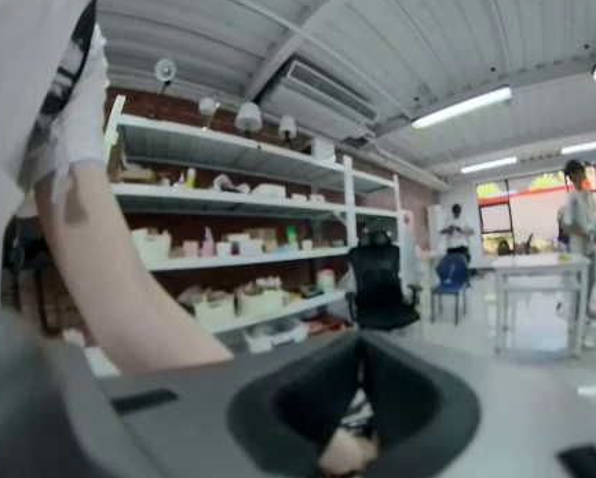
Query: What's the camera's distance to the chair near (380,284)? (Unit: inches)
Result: 71.7 in
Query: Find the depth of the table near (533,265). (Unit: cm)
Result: 93.0 cm
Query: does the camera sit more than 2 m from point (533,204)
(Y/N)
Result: Y
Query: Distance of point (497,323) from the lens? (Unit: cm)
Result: 118.4 cm
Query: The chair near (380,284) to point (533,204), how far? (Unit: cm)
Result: 548.0 cm
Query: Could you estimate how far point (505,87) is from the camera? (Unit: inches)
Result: 41.9 in
